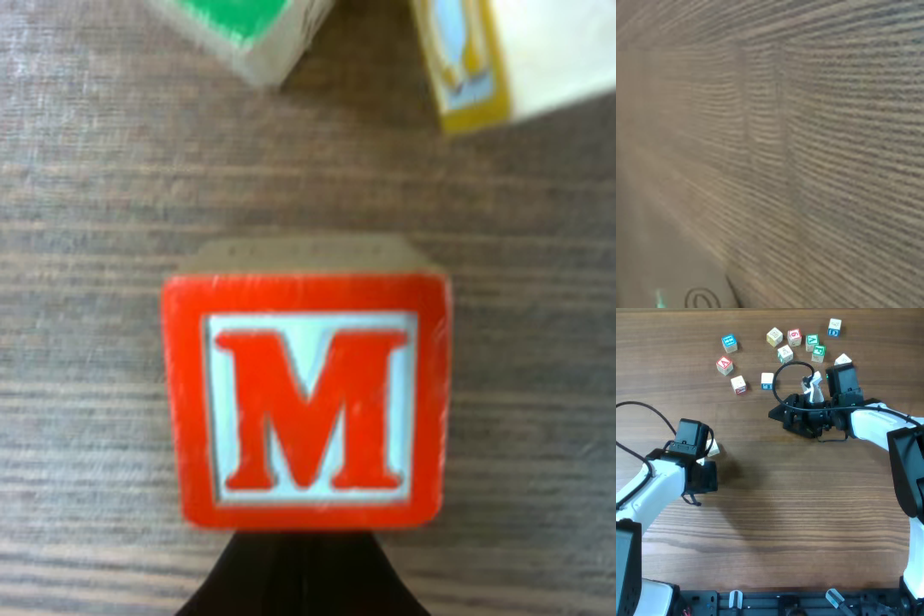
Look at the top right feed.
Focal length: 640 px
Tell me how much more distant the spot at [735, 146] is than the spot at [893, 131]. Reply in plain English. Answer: The front-to-back separation from the spot at [893, 131] back to the spot at [735, 146] is 10.9 cm.
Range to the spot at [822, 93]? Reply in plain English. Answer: The range from the camera to the spot at [822, 93] is 16.6 cm.
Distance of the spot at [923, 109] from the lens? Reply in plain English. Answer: The camera sees the spot at [923, 109] at a depth of 12.3 cm.
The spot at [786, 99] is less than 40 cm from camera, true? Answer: yes
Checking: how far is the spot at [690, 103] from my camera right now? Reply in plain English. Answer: The depth of the spot at [690, 103] is 29.7 cm.
